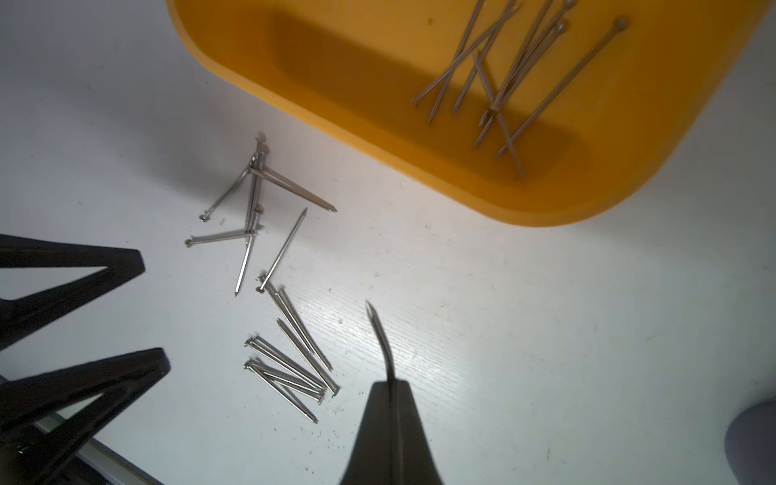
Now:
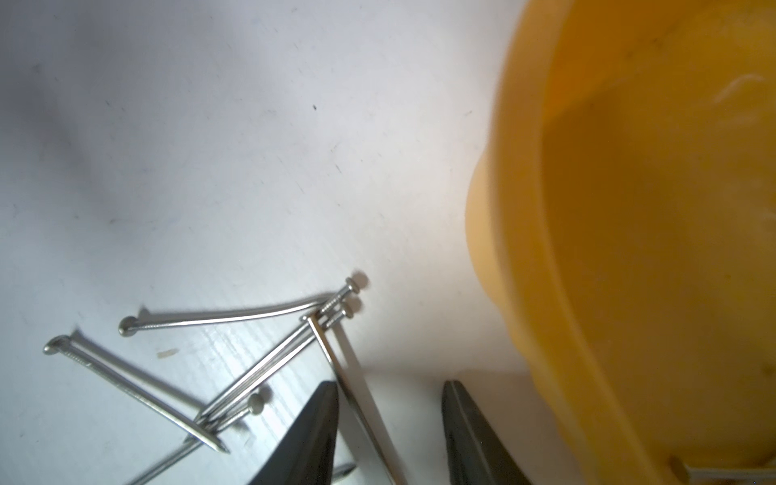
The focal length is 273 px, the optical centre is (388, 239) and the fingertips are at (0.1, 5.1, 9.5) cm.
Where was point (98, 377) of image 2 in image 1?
[208, 245]
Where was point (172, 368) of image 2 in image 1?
[227, 225]
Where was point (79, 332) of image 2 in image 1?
[192, 236]
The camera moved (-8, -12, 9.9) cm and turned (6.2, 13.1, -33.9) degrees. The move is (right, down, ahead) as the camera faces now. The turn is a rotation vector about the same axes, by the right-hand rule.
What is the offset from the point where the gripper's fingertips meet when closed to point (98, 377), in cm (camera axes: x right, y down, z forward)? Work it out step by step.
In image 1: (208, 245)
Lens distortion: small
Corrected for the turn = (208, 245) rotated by (-6.2, -13.1, 33.9) degrees = (134, 136)
Parallax in y = 136 − 377 = -241 px
Pixels from centre = 136 − 239 = -103 px
Depth = (focal length × move down − pixels from centre × move ahead) ÷ parallax = (273 × (-12) − (-103) × 9.9) ÷ (-241) = (-3276 − (-1019.7)) ÷ (-241) = -2256.3 ÷ (-241) = 9.4 cm
Right of the camera ≈ -10.0 cm
Down from the camera ≈ 4.4 cm
Offset = (right, down, depth) − fingertips = (-10.0, 4.4, 9.4) − (0.1, 5.1, 9.5) = (-10.1, -0.7, -0.1) cm
Between the fingers? no
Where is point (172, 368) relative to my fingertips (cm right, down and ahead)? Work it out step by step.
In image 1: (227, 225)
Lens distortion: small
Corrected for the turn = (227, 225) rotated by (-6.2, -13.1, 33.9) degrees = (171, 133)
Parallax in y = 133 − 368 = -235 px
Pixels from centre = 133 − 239 = -106 px
Depth = (focal length × move down − pixels from centre × move ahead) ÷ parallax = (273 × (-12) − (-106) × 9.9) ÷ (-235) = (-3276 − (-1049.4)) ÷ (-235) = -2226.6 ÷ (-235) = 9.5 cm
Right of the camera ≈ -7.5 cm
Down from the camera ≈ 4.2 cm
Offset = (right, down, depth) − fingertips = (-7.5, 4.2, 9.5) − (0.1, 5.1, 9.5) = (-7.6, -0.9, 0.0) cm
Between the fingers? no
